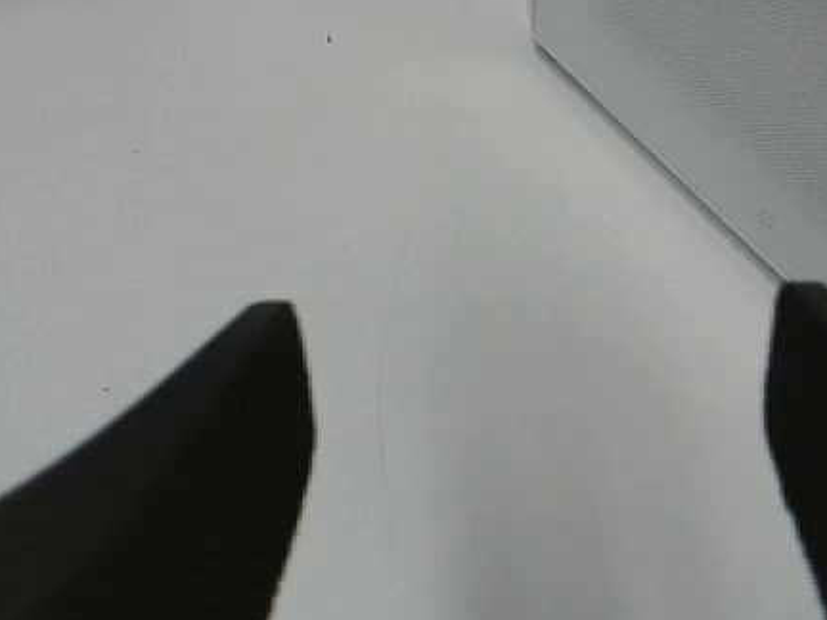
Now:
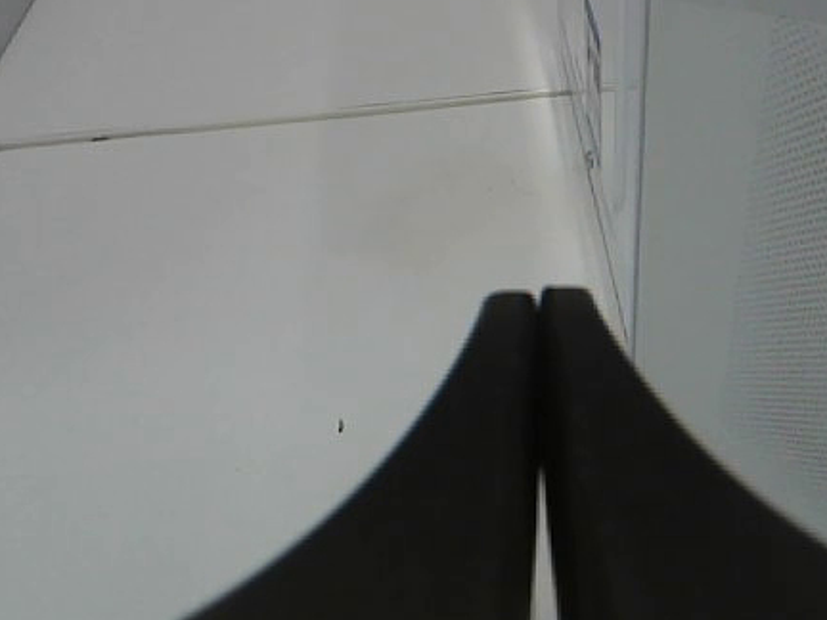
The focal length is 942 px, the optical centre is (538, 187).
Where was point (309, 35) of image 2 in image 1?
out of view
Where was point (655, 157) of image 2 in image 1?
out of view
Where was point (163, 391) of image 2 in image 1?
[197, 12]
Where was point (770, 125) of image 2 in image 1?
out of view
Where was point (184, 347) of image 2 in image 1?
out of view
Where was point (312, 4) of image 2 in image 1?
out of view
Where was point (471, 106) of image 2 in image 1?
out of view
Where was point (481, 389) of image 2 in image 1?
on the gripper
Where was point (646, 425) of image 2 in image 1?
on the gripper
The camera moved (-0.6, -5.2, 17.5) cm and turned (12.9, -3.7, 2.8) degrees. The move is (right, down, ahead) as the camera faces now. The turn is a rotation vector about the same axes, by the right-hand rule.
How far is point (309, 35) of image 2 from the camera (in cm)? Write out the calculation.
Same point in image 1: out of view, so can't triangulate
Depth ≈ 64.7 cm
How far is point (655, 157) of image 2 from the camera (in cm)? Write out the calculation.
Same point in image 1: out of view, so can't triangulate
Depth ≈ 29.2 cm
